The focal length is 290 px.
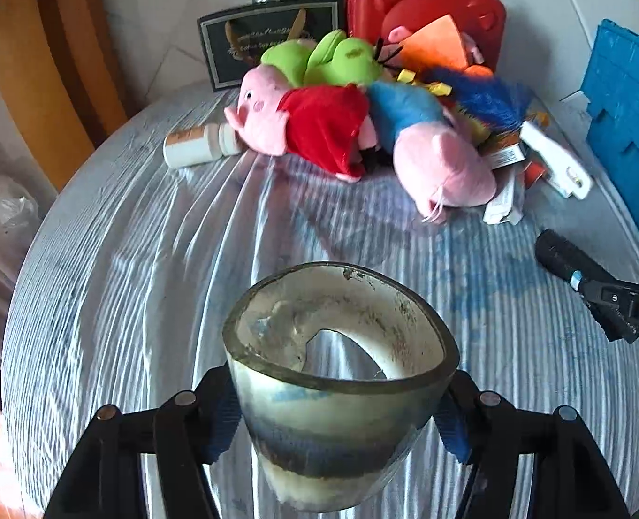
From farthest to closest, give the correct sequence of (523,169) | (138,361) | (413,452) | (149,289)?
(523,169)
(149,289)
(138,361)
(413,452)

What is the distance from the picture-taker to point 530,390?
171mm

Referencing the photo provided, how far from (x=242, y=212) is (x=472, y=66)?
1.233 feet

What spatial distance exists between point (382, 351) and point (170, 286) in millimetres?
205

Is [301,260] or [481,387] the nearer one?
[481,387]

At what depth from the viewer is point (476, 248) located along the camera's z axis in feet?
0.822

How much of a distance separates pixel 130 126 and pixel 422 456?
0.712m

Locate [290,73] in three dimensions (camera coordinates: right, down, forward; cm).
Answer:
(-4.4, -25.8, 34.2)

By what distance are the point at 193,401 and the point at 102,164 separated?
0.534 meters

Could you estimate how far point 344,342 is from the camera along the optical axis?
0.695ft

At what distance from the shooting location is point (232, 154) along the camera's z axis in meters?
0.337

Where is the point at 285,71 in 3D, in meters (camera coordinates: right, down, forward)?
(-0.051, -0.263, 0.341)

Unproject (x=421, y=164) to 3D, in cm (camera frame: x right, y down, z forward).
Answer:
(8.8, -8.3, 23.2)

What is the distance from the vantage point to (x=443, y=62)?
1.054ft

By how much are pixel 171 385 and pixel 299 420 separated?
180 mm

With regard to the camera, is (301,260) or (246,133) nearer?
(301,260)

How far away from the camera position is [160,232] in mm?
286

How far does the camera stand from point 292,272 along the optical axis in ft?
0.418

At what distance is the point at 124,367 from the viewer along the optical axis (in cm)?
20.3

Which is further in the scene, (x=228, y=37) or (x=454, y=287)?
(x=228, y=37)

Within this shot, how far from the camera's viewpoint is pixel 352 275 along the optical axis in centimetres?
13.0

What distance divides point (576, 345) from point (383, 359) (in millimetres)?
226

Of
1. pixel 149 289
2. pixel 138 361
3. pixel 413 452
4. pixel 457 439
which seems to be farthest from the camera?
pixel 149 289
